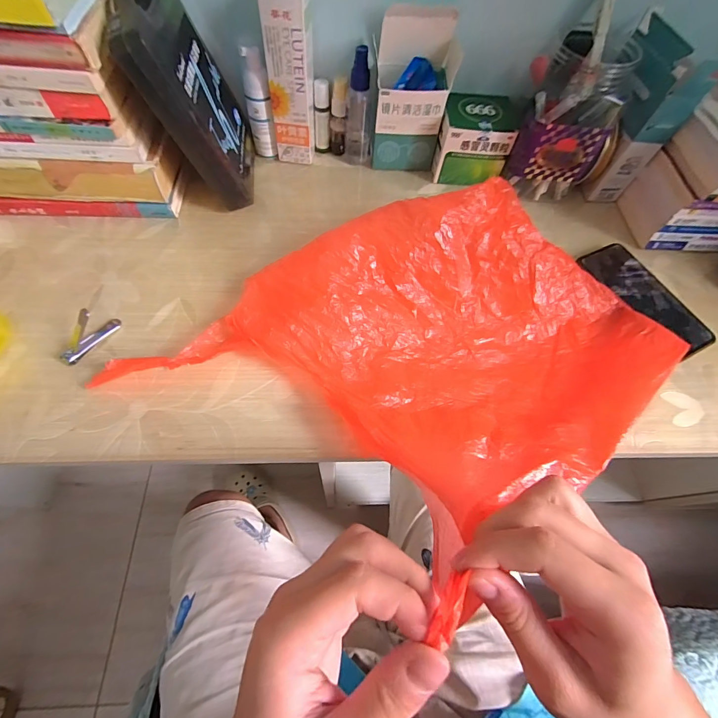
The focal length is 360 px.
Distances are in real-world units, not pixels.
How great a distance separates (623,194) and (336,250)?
0.412m

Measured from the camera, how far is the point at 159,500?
941 millimetres

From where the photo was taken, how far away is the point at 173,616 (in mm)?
412

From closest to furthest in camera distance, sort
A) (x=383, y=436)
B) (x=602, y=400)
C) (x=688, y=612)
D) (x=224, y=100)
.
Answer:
1. (x=383, y=436)
2. (x=602, y=400)
3. (x=224, y=100)
4. (x=688, y=612)

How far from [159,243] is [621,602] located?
49.4cm

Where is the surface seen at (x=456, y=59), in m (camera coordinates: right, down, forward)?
(0.109, -0.336, 0.404)

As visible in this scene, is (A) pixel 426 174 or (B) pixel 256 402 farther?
(A) pixel 426 174

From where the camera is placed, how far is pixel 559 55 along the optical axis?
37.5 cm

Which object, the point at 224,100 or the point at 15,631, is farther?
the point at 15,631

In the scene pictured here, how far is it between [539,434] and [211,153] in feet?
1.360

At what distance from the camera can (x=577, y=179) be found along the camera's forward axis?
0.465 meters

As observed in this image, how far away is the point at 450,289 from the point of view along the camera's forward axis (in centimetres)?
36.5

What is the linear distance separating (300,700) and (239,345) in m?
0.268

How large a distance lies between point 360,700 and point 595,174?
57.4 cm

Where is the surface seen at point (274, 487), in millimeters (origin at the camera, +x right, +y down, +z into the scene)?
(-221, 336, 941)

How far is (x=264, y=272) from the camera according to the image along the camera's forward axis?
36.7cm

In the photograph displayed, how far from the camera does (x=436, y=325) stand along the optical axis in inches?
14.56

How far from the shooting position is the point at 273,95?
41.5cm

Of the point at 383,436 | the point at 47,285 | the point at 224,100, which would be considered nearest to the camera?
the point at 383,436

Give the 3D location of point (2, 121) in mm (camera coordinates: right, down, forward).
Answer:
(-329, -219, 332)

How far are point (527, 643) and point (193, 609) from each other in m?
0.386

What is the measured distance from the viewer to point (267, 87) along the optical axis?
41.3cm

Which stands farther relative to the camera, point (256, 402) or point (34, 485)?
point (34, 485)
